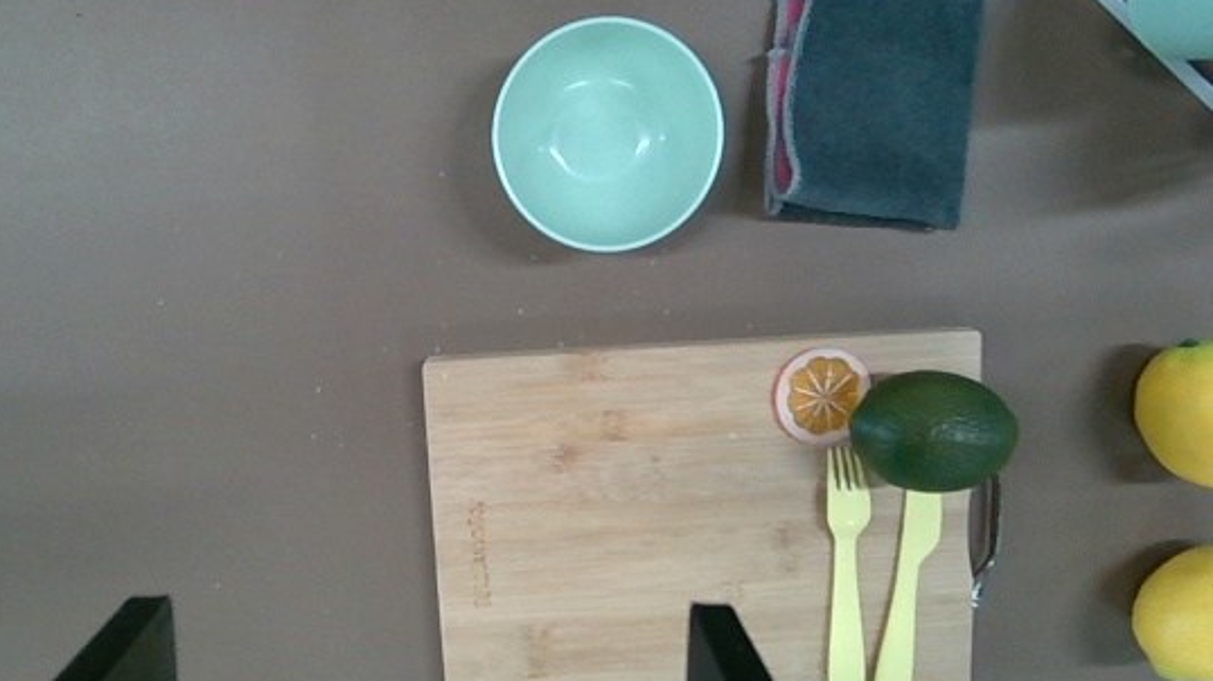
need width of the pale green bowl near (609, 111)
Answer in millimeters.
Roughly 119 mm.
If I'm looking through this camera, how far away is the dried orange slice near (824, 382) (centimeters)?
Roughly 50.6 cm.
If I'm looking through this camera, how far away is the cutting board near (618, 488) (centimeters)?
Roughly 51.9 cm.
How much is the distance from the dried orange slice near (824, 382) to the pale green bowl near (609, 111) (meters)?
Roughly 0.200 m.
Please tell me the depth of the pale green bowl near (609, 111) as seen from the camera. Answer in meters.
Roughly 0.488 m.
